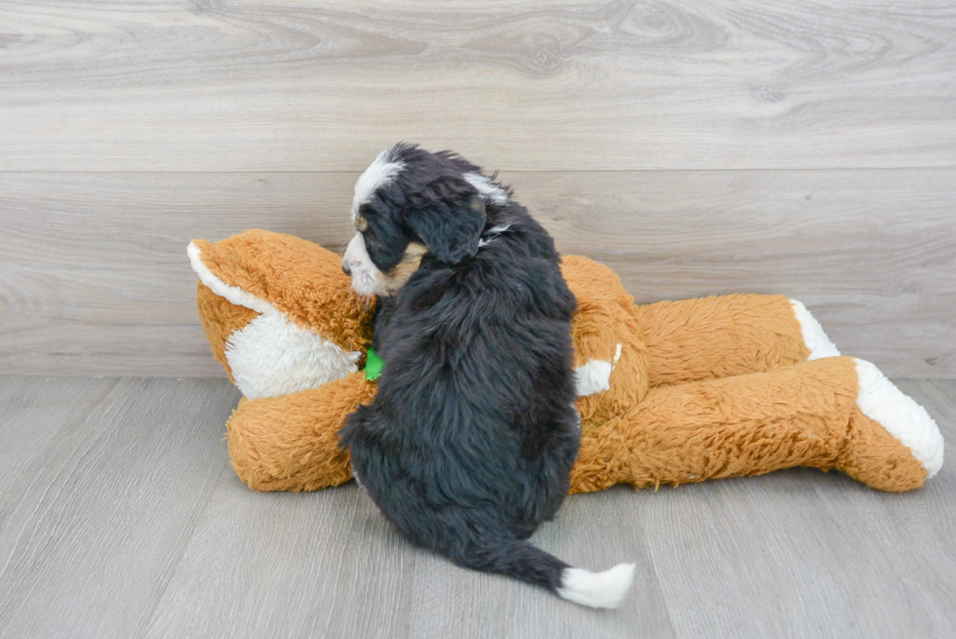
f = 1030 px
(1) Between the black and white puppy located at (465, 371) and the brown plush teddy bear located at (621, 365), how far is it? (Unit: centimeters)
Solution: ~17.5 centimeters
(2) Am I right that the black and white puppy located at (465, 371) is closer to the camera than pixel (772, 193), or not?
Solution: yep
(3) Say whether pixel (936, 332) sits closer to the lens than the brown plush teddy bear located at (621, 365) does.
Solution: nope
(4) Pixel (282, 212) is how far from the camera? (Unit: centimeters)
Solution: ~104.2 centimeters
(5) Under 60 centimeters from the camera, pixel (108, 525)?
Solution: nope
